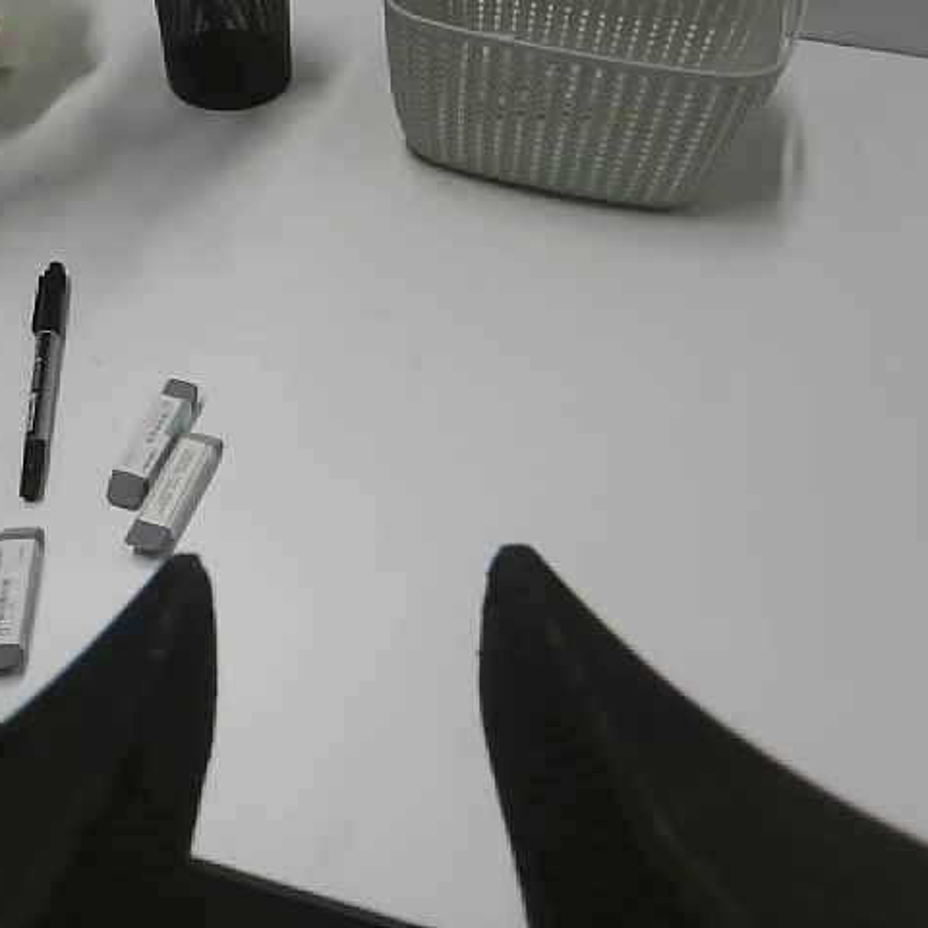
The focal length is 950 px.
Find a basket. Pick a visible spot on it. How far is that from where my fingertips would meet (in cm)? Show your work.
Where the fingertips would meet: at (354, 628), depth: about 12.1 cm
Basket: at (619, 101), depth: about 43.6 cm
Forward = object depth - fingertip depth = 43.6 - 12.1 = 31.5 cm
Right of the fingertips: about 11.8 cm
Down from the fingertips: about -17.5 cm
Total distance = sqrt(forward^2 + right^2 + down^2) = sqrt(31.5^2 + 11.8^2 + (-17.5)^2) = 37.9 cm
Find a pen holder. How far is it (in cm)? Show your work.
Location: (225, 47)
Opposite edges: (165, 55), (289, 55)
Apparent span = 289 - 165 = 124 px
True span: about 6.9 cm
Distance from the camera = focal length * true span / apparent span = 950 * 6.9 / 124 = 52.9 cm
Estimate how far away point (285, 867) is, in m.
0.297
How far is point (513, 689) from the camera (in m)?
0.104
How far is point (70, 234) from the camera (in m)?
0.477
